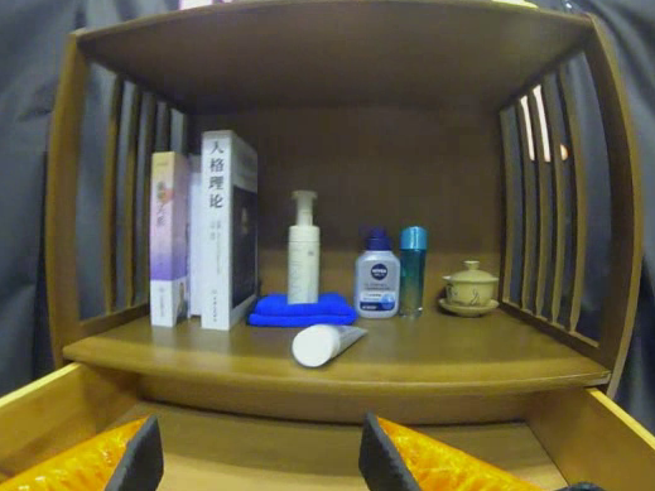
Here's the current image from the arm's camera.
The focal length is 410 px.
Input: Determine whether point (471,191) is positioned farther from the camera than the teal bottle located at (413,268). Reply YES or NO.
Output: YES.
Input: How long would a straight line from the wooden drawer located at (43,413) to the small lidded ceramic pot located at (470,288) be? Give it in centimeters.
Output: approx 54.3 centimeters
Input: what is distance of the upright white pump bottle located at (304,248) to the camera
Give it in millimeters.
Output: Somewhere near 556 millimeters.
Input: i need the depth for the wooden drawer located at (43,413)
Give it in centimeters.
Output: That's 27.3 centimeters.
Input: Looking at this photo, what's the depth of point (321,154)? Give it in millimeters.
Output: About 662 millimeters.
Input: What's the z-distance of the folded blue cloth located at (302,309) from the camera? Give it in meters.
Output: I'd say 0.503 meters.
